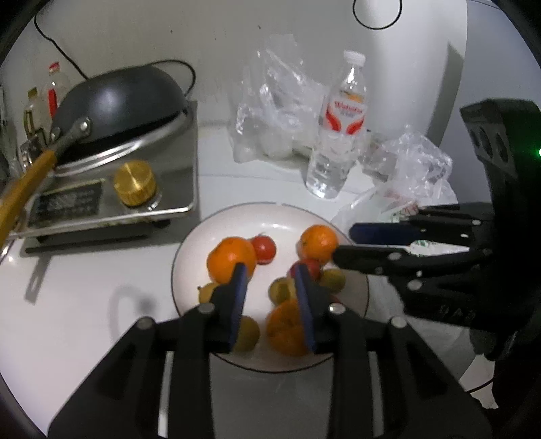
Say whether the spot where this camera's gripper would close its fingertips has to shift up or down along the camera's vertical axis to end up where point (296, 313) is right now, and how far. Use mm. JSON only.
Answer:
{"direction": "down", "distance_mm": 30}

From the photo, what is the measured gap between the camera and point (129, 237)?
207 mm

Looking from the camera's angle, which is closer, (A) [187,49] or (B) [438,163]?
(B) [438,163]

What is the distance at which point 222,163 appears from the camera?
0.364m

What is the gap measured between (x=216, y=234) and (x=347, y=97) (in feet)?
0.753

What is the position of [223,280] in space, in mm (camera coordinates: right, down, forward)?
(-36, 49, 157)

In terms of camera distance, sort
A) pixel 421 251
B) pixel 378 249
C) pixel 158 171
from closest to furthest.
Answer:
1. pixel 378 249
2. pixel 158 171
3. pixel 421 251

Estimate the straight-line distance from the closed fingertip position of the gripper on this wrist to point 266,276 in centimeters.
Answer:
6.8

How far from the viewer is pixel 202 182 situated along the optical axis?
312mm

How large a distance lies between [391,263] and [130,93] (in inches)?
14.63

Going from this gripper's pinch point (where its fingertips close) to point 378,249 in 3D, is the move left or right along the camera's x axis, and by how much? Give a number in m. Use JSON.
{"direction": "right", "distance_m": 0.070}

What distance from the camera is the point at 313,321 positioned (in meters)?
0.073

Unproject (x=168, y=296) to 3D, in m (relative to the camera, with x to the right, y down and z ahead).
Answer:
(-0.096, 0.075, 0.171)

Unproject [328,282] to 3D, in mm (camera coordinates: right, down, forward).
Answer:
(54, 59, 177)

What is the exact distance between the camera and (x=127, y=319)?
0.142m

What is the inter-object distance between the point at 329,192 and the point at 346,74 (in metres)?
0.183

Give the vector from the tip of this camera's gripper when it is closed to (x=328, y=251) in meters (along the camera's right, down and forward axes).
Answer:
(0.058, -0.003, 0.061)

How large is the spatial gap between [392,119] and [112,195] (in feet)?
2.897

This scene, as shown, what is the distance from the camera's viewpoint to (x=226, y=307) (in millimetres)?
82

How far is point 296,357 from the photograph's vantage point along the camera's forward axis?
12.3 cm

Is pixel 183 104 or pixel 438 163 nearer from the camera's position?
pixel 438 163

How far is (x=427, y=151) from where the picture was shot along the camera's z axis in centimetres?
27.1

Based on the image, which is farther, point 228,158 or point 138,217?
point 228,158

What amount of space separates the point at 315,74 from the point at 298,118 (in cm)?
34.2

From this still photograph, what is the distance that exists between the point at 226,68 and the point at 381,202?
0.491 metres

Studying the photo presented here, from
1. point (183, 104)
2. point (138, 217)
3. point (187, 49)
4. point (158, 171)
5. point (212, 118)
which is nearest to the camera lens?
point (138, 217)

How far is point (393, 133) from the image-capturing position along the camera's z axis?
0.690m
